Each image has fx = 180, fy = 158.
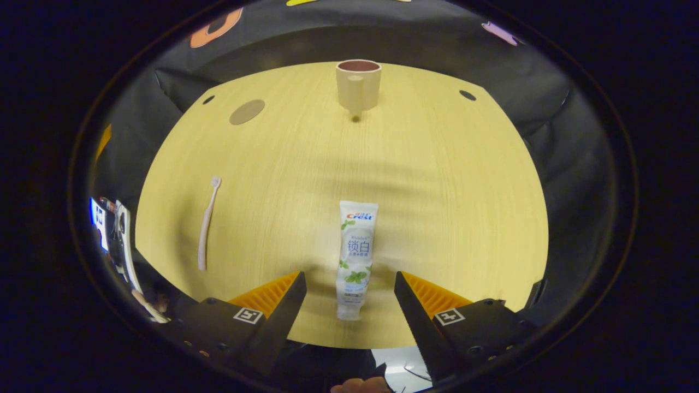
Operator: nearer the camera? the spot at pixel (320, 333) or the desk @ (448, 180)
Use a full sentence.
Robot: The spot at pixel (320, 333) and the desk @ (448, 180) differ in depth, and the closer of them is the spot at pixel (320, 333).
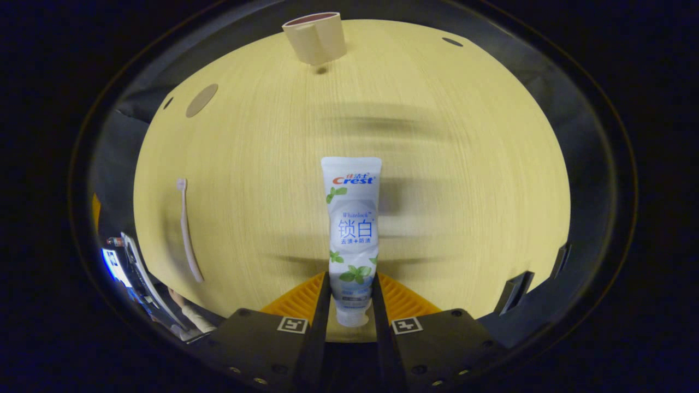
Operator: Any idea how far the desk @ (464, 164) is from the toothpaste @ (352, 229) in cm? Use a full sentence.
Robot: The toothpaste @ (352, 229) lies at a distance from the desk @ (464, 164) of about 12.3 cm.
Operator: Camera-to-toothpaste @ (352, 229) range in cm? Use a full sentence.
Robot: From the lens, the toothpaste @ (352, 229) is about 11.6 cm away.
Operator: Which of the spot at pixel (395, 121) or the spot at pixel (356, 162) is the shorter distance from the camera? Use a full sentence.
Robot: Checking the spot at pixel (395, 121) against the spot at pixel (356, 162), the one with less depth is the spot at pixel (356, 162).
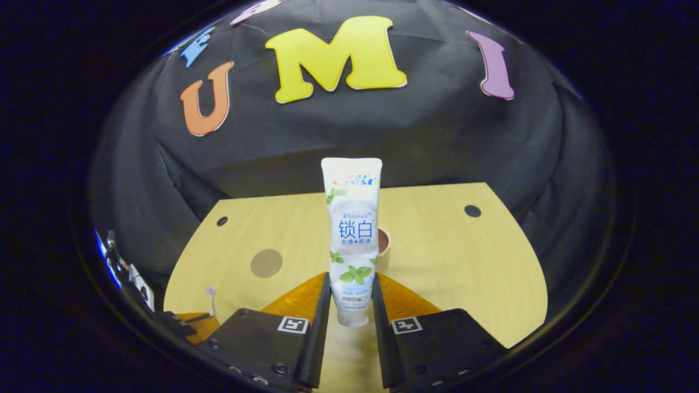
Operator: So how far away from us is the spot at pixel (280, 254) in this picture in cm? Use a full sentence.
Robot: Looking through the camera, the spot at pixel (280, 254) is about 40.2 cm away.
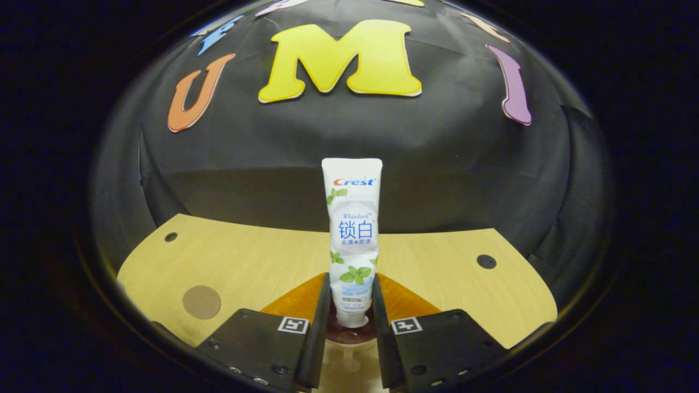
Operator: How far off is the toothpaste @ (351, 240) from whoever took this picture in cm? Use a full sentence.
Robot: The camera is separated from the toothpaste @ (351, 240) by 11.5 cm.
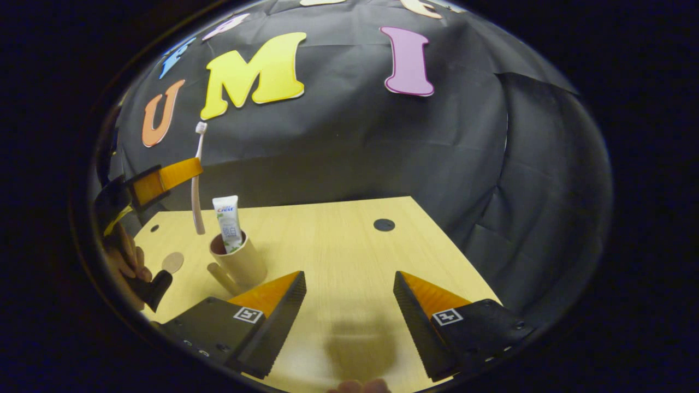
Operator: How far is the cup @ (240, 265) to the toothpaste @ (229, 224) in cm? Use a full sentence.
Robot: The distance of the cup @ (240, 265) from the toothpaste @ (229, 224) is about 7.9 cm.
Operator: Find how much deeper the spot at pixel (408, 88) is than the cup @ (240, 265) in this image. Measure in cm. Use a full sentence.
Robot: The spot at pixel (408, 88) is farther from the camera than the cup @ (240, 265) by 11.4 cm.
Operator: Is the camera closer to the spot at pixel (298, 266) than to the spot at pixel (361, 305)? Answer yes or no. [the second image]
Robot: No
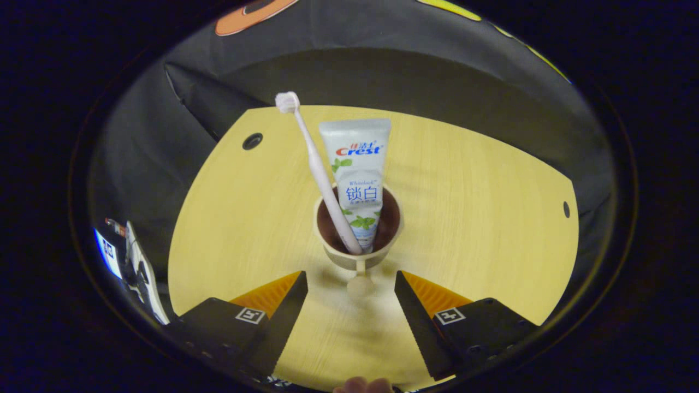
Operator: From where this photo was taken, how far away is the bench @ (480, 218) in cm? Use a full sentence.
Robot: The bench @ (480, 218) lies at roughly 30.4 cm from the camera.
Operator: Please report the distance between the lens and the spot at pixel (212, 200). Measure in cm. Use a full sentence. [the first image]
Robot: The spot at pixel (212, 200) is at a depth of 21.7 cm.
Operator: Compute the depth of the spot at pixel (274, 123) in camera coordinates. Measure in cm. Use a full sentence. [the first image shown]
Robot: Looking through the camera, the spot at pixel (274, 123) is about 26.5 cm away.
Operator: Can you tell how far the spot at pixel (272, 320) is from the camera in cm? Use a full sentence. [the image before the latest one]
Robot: The z-distance from the camera to the spot at pixel (272, 320) is 7.5 cm.
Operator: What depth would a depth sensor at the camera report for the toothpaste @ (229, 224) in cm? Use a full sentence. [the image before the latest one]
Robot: The distance between the lens and the toothpaste @ (229, 224) is 25.2 cm.
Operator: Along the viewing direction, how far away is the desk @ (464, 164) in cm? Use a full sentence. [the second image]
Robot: The desk @ (464, 164) appears at a camera distance of 13.4 cm.
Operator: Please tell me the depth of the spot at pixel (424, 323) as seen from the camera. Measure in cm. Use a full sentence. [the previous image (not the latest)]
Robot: The estimated depth of the spot at pixel (424, 323) from the camera is 7.4 cm.
